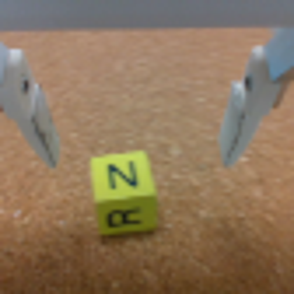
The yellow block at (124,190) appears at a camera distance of 20.6cm.
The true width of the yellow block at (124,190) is 3.5cm.
